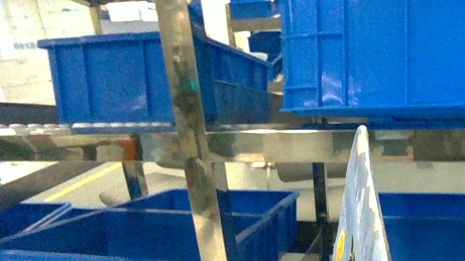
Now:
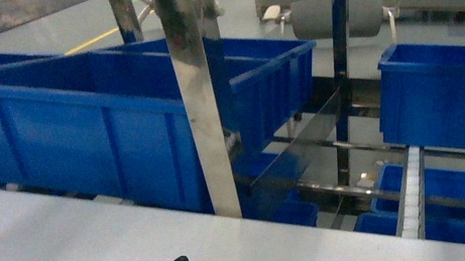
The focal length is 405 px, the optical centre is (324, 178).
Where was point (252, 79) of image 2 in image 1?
[249, 236]
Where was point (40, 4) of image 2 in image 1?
[66, 170]
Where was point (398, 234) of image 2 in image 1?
out of view
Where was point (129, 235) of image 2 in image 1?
out of view
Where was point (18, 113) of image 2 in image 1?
out of view
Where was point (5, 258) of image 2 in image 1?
out of view
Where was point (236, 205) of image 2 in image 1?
out of view
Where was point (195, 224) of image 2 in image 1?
out of view
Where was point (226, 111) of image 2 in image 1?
out of view
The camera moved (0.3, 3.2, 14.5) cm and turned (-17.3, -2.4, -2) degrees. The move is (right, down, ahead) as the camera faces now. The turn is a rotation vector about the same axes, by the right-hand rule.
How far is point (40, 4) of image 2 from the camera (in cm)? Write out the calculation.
Match in image 1: (66, 170)
Lens distortion: small
With the camera's turn undone = (66, 170) rotated by (17.3, 2.4, 2) degrees = (78, 36)
Disparity in x = 78 − 40 = 38 px
Pixels from centre = 78 − 324 = -246 px
Depth = (focal length × move right − pixels from centre × move ahead) / disparity = (405 × 0.3 − (-246) × 14.5) / 38 = (121.5 − (-3567)) / 38 = 3688.5 / 38 = 97.1 cm
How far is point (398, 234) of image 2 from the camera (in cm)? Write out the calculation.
Match in image 1: out of view, so can't triangulate
Depth by eye ≈ 58.3 cm
